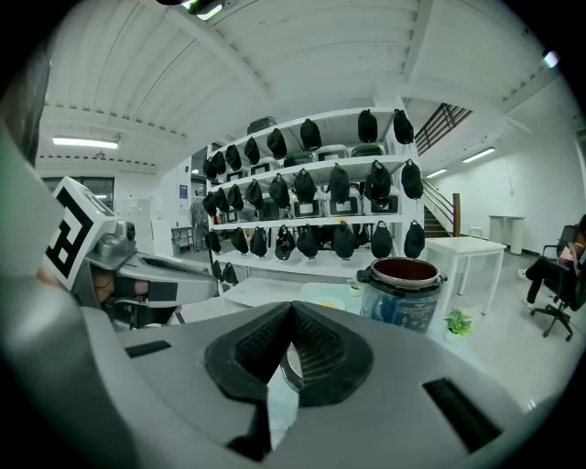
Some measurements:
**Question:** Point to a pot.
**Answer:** <403, 291>

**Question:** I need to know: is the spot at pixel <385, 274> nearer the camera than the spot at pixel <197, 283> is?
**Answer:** no

